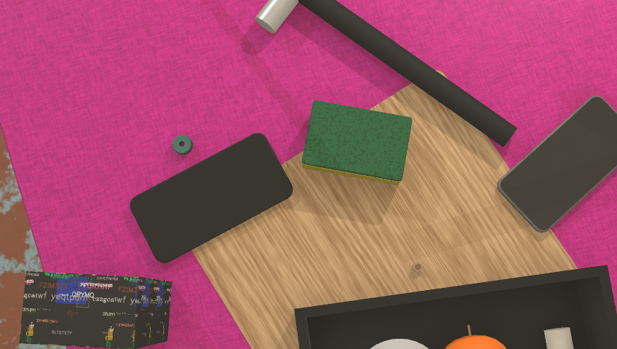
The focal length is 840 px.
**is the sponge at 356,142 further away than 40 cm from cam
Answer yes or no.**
yes

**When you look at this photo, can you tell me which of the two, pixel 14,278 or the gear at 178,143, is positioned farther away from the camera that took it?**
pixel 14,278

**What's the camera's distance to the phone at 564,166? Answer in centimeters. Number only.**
88.0

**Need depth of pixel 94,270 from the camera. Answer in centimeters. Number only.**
87.9

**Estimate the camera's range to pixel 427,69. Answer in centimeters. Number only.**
88.3

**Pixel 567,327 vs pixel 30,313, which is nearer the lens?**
pixel 30,313

